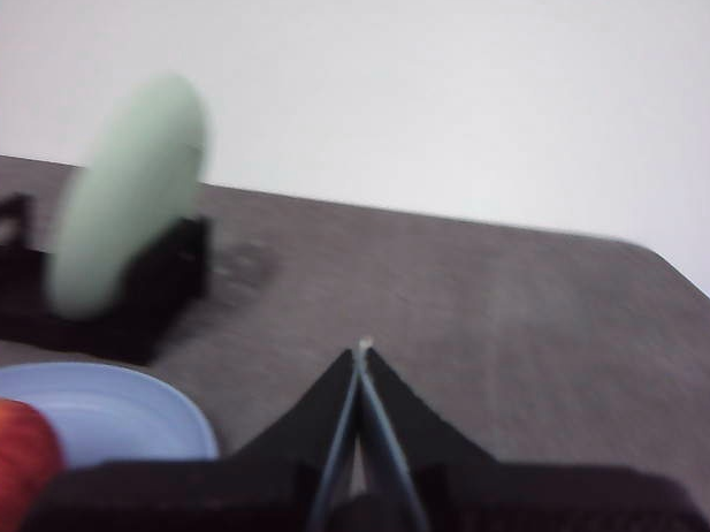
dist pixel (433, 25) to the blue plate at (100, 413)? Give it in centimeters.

around 58.4 cm

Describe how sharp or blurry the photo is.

The photo is soft and grainy, with the objects on the left noticeably blurred.

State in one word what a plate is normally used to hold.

Food

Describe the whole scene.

A dark brownish-grey tabletop stands against a plain pale wall, with much of its right side empty. On the left, a pale green oval object leans in a black holder, and a light blue plate with a red object on it is partly in view. Dark gripper fingers reach in from the bottom edge.

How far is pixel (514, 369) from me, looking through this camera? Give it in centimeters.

around 43.6 cm

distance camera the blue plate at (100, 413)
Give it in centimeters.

around 32.9 cm

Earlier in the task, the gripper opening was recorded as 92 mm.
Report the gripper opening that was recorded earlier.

The gripper opening was recorded as 92 mm.

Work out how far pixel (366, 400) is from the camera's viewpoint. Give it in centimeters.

around 10.9 cm

